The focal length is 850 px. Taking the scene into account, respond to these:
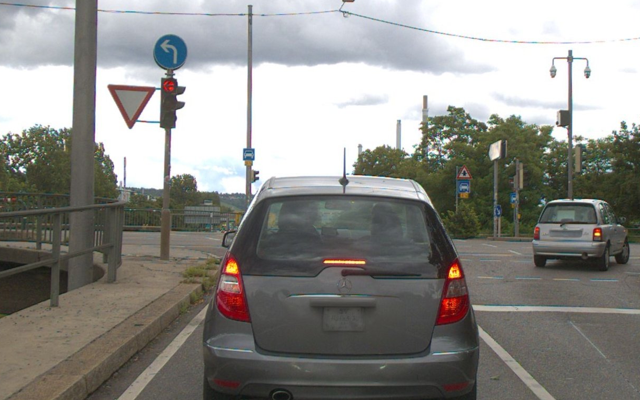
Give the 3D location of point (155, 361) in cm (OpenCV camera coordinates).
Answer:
(-141, 132, 736)

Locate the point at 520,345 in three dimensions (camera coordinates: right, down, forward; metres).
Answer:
(1.99, 1.38, 8.41)

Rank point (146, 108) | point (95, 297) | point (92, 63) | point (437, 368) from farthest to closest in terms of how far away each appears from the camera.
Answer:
1. point (146, 108)
2. point (92, 63)
3. point (95, 297)
4. point (437, 368)

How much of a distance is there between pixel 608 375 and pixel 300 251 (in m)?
3.32

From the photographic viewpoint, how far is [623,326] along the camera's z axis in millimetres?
9720

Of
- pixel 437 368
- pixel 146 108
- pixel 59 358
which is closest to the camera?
pixel 437 368

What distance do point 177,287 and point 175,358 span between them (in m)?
3.96

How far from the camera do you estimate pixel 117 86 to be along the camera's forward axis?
15171 millimetres

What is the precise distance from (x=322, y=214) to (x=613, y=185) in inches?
1908

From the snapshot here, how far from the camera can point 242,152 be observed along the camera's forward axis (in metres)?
43.2

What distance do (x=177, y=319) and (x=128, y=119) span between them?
655 centimetres

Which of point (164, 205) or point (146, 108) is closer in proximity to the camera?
point (146, 108)

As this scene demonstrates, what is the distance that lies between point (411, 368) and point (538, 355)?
3.31 meters

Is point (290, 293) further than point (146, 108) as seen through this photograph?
No

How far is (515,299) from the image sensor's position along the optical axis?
12.0 m

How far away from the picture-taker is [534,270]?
668 inches

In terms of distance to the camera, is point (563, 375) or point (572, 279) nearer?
point (563, 375)

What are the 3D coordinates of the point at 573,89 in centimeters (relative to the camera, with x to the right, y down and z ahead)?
(884, -367, 2924)

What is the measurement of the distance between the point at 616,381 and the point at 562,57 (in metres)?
23.7

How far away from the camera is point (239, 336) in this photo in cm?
507

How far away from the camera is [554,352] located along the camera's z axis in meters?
8.02

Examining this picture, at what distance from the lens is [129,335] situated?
752 centimetres

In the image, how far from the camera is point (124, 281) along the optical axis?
11.8 m
